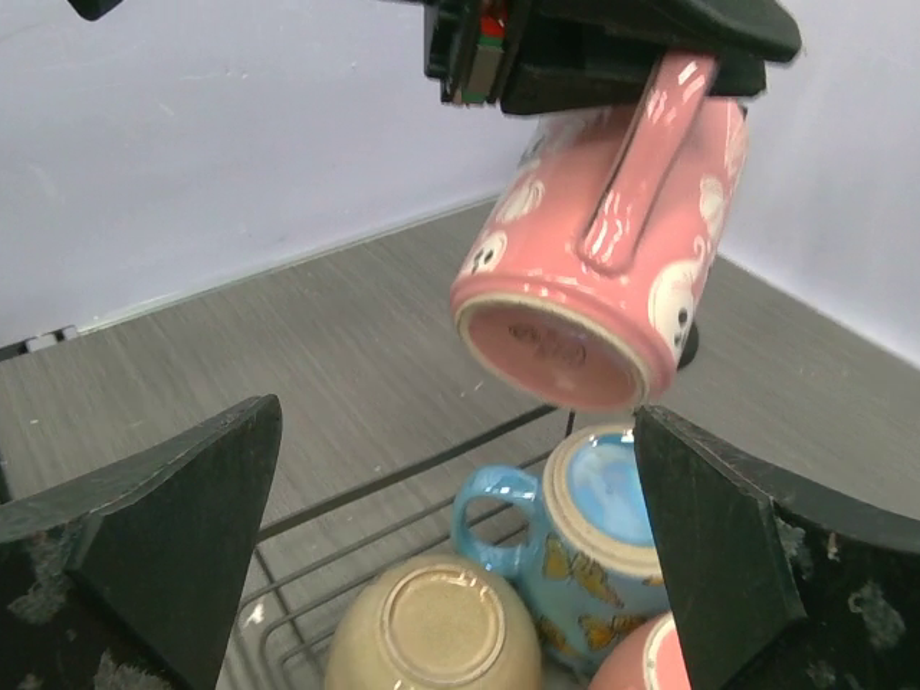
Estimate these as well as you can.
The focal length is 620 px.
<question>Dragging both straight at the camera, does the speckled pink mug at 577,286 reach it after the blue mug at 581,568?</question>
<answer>no</answer>
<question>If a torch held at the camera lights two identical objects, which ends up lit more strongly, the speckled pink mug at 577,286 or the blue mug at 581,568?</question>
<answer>the speckled pink mug</answer>
